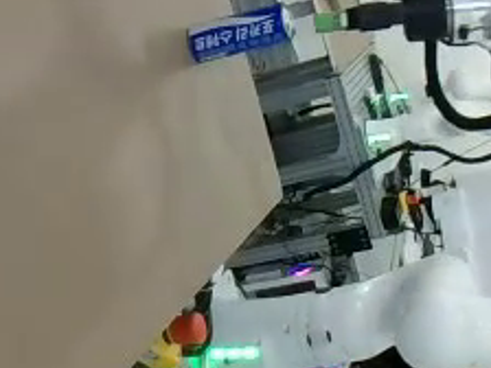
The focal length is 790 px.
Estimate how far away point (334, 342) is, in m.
1.09
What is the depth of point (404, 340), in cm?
102.7
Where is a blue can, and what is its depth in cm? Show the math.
Location: (246, 31)
Edges: (189, 48), (290, 20)
Size in pixels = sqrt((290 - 189)^2 + (48 - 20)^2) = 105 px
Physical size ≈ 13.8 cm
Distance from the camera = focal length * physical size / size in pixels = 790 * 13.8 / 105 = 103.8 cm
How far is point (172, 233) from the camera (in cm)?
86.5
